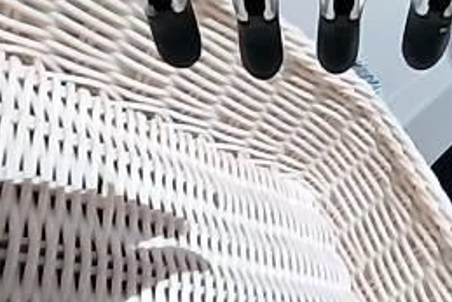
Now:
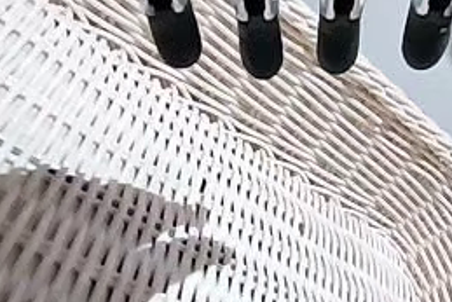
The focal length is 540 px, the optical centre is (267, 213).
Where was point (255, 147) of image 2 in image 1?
[151, 115]
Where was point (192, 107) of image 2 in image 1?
[71, 85]
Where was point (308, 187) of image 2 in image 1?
[214, 148]
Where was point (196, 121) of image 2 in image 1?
[79, 103]
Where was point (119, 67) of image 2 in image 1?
out of view
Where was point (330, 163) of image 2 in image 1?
[234, 117]
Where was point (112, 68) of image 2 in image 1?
out of view
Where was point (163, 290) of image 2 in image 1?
out of view
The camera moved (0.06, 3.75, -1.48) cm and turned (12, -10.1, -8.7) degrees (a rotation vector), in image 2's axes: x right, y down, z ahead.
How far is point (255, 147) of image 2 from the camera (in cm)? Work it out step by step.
Same point in image 1: (151, 115)
Lens distortion: small
Without the rotation = (151, 115) rotated by (-12, 10.1, 8.7) degrees = (256, 221)
Parallax in y = 221 - 147 = 74 px
Pixels from centre = 221 - 213 = 8 px
Depth = (focal length * move down - pixels from centre * move ahead) / parallax = (540 * 3.75 - 8 * (-1.48)) / 74 = (2025 - (-11.84)) / 74 = 2036.84 / 74 = 27.5 cm
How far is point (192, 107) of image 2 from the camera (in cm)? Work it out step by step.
Same point in image 1: (71, 85)
Lens distortion: small
Without the rotation = (71, 85) rotated by (-12, 10.1, 8.7) degrees = (189, 184)
Parallax in y = 184 - 107 = 77 px
Pixels from centre = 184 - 213 = -29 px
Depth = (focal length * move down - pixels from centre * move ahead) / parallax = (540 * 3.75 - (-29) * (-1.48)) / 77 = (2025 - 42.92) / 77 = 1982.08 / 77 = 25.7 cm
